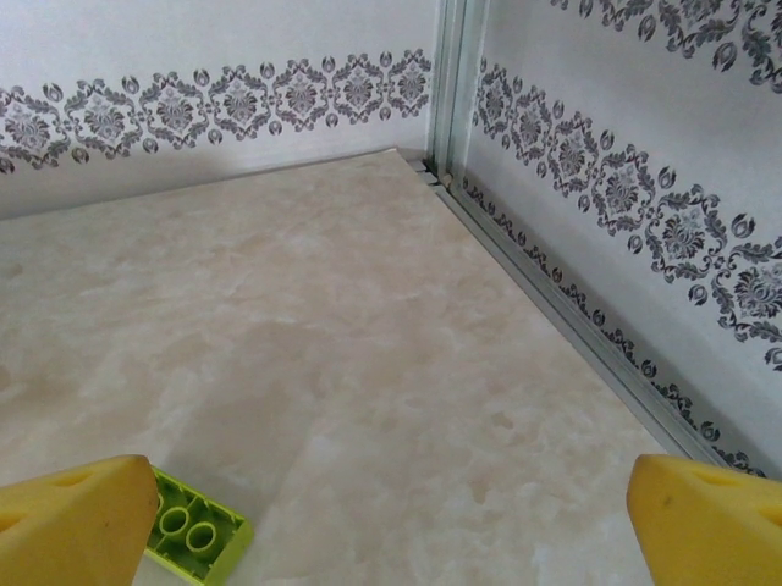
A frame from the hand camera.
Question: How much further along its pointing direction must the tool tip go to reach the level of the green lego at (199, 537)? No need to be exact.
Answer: Around 8 cm

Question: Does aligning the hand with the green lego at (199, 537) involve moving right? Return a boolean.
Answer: False

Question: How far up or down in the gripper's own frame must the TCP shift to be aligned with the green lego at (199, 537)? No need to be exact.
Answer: Down: 13 cm

